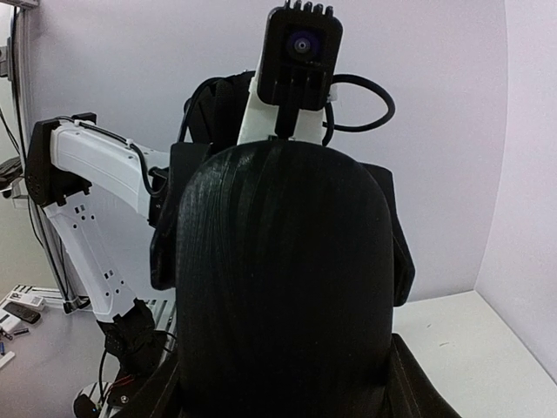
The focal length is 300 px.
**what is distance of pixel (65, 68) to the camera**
45.3 cm or so.

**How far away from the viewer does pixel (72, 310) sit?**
It's 61.3 cm away.

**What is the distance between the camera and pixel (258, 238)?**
I'd say 6.9 cm.

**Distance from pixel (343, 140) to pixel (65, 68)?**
About 57.2 cm, straight-line.

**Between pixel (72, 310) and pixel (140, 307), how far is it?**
Around 35.2 cm, point to point.

